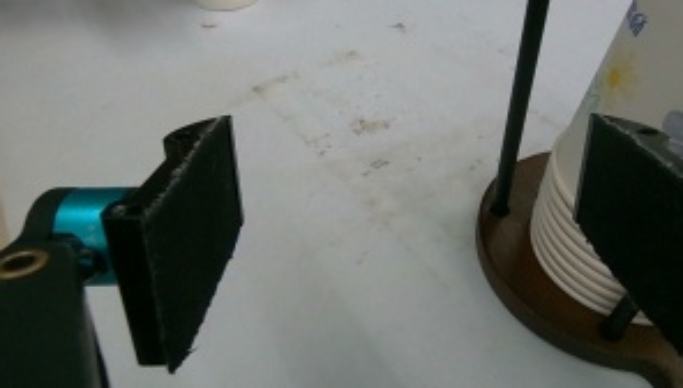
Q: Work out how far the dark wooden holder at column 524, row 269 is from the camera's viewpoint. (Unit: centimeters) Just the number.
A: 19.3
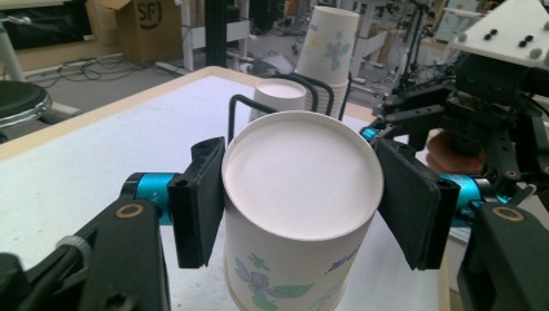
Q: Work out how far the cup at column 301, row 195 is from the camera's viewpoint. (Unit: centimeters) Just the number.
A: 8.5
